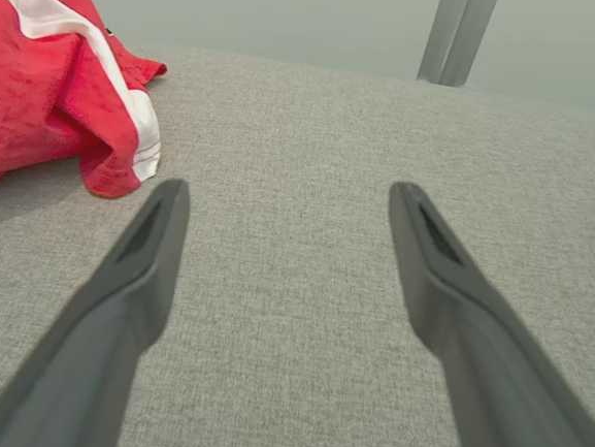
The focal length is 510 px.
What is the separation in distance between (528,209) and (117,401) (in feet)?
0.92

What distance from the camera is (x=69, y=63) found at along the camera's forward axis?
24.7cm

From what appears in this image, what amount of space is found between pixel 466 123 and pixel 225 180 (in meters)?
0.20

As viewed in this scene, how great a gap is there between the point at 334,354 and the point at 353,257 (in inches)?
2.16

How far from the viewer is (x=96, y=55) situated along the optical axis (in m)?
0.25

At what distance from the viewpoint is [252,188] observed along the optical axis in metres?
0.28

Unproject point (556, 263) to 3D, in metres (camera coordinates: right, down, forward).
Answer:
(0.133, 0.020, 0.268)

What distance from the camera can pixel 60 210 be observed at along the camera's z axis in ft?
0.82

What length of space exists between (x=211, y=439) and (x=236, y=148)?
174mm

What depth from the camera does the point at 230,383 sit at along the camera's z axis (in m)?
0.20

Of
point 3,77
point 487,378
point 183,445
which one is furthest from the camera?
point 3,77

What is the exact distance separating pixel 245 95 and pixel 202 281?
179 mm

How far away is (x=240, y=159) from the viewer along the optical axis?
11.68 inches

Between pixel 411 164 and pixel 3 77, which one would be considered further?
pixel 411 164

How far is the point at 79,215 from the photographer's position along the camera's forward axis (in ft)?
0.81

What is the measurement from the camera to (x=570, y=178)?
335mm

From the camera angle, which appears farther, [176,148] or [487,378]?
[176,148]

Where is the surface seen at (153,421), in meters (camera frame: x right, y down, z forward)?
(-0.052, 0.071, 0.184)

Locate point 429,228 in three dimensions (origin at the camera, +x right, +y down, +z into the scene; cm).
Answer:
(2.4, 0.1, 9.3)

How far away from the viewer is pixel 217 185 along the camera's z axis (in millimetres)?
276

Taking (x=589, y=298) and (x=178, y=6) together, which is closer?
(x=589, y=298)

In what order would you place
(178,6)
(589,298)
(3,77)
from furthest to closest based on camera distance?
(178,6)
(589,298)
(3,77)

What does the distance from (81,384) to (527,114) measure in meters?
0.43
